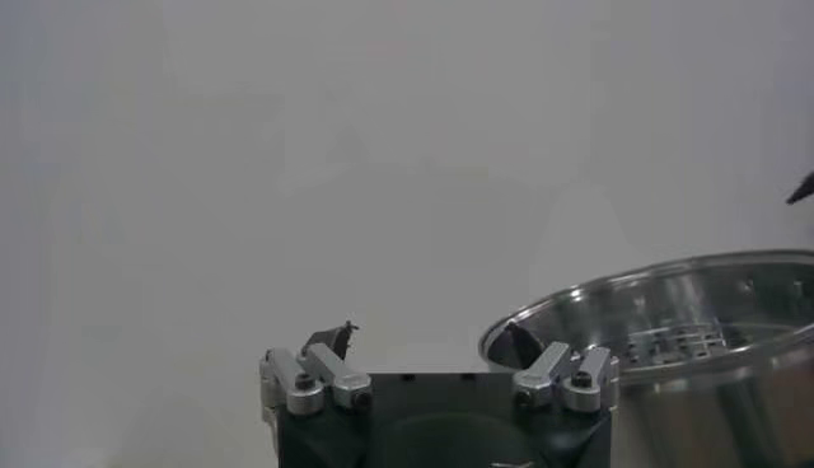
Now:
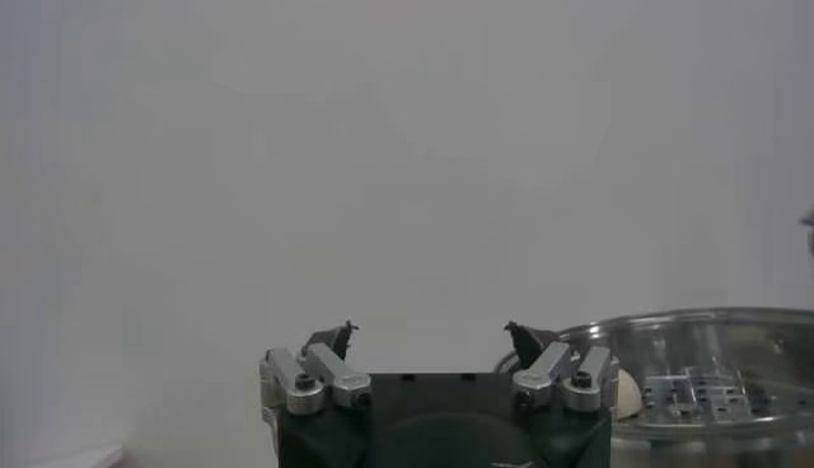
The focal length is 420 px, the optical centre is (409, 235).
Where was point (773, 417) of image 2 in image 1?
[749, 346]
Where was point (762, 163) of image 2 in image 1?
[722, 117]
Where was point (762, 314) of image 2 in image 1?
[733, 259]
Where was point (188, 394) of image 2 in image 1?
[175, 404]
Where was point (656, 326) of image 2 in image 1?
[635, 283]
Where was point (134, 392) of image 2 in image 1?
[117, 407]
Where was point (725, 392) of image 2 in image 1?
[704, 338]
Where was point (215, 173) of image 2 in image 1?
[179, 174]
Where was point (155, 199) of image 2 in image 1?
[119, 206]
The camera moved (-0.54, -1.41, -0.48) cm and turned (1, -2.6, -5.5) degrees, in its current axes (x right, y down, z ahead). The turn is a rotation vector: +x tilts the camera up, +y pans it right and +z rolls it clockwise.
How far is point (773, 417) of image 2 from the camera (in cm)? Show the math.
In image 1: (749, 346)
Lens distortion: small
Corrected for the turn = (749, 346) rotated by (-1, 2.6, 5.5) degrees = (770, 393)
Parallax in y = 393 - 417 = -24 px
Pixels from centre = 393 - 235 = 158 px
Depth = (focal length * move down - pixels from centre * move ahead) / parallax = (420 * (-1.41) - 158 * (-0.48)) / (-24) = (-592.2 - (-75.84)) / (-24) = -516.36 / (-24) = 21.5 cm
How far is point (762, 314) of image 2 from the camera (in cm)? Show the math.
In image 1: (733, 259)
Lens distortion: small
Corrected for the turn = (733, 259) rotated by (-1, 2.6, 5.5) degrees = (761, 300)
Parallax in y = 300 - 314 = -14 px
Pixels from centre = 300 - 235 = 65 px
Depth = (focal length * move down - pixels from centre * move ahead) / parallax = (420 * (-1.41) - 65 * (-0.48)) / (-14) = (-592.2 - (-31.2)) / (-14) = -561 / (-14) = 40.1 cm
